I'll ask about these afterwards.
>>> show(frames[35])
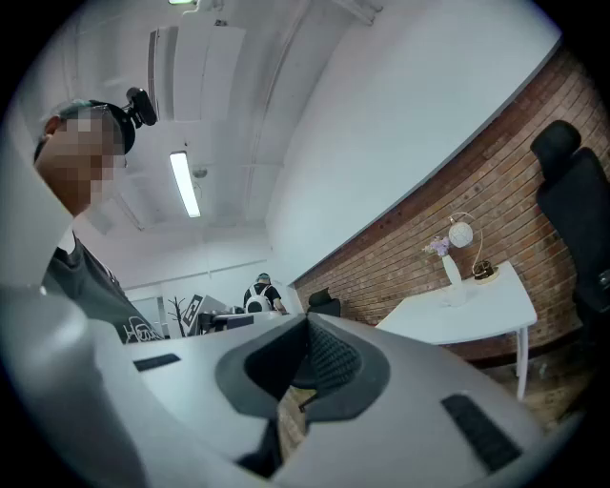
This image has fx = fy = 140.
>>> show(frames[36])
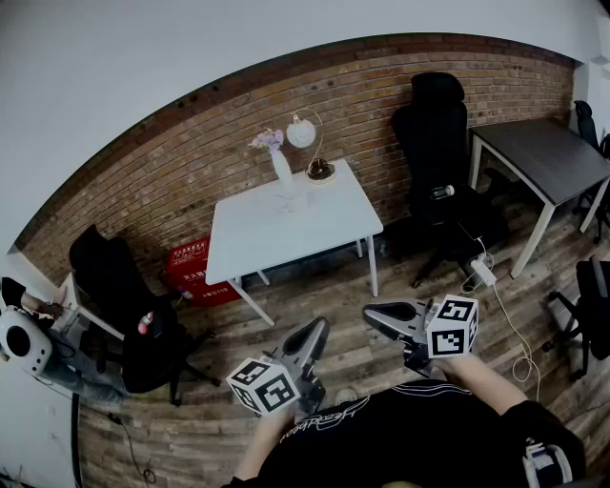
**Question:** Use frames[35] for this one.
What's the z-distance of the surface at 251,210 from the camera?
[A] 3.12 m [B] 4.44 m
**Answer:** A

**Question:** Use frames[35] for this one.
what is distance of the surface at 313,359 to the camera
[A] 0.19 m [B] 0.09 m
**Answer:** B

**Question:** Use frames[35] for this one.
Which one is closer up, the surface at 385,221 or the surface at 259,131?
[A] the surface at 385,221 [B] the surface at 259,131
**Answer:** A

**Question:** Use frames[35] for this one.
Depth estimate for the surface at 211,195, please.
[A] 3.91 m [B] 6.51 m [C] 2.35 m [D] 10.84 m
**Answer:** C

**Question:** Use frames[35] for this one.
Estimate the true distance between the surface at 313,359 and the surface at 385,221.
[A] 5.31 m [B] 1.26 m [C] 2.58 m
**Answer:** B

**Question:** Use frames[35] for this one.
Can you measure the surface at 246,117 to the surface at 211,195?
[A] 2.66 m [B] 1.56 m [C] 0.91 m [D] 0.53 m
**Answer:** B

